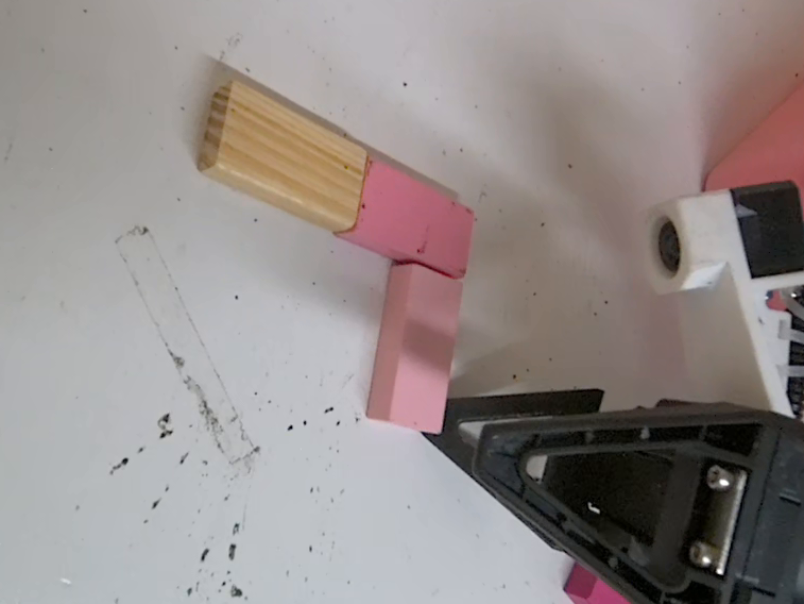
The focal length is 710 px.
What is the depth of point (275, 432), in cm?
26.1
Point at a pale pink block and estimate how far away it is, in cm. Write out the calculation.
Location: (423, 296)
Edges: (403, 424), (428, 269)
Size in the image = √((428 - 403)² + (424 - 269)²) = 157 px
Actual size ≈ 5.9 cm
Depth = focal length × actual size / size in the image = 710 × 5.9 / 157 = 26.7 cm
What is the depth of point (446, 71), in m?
0.314
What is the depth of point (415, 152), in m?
0.303
